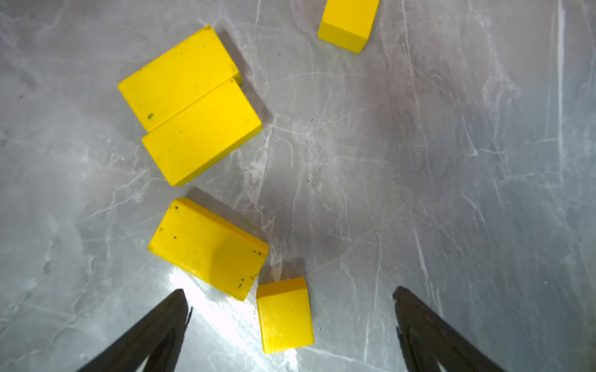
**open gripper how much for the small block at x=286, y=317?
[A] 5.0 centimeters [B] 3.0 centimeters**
[B] 3.0 centimeters

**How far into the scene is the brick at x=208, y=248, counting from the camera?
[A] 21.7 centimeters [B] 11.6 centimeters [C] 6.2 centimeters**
[B] 11.6 centimeters

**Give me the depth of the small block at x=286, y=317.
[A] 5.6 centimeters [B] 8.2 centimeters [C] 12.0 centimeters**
[C] 12.0 centimeters

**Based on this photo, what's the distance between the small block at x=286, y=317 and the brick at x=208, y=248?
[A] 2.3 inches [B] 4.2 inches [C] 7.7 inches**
[A] 2.3 inches

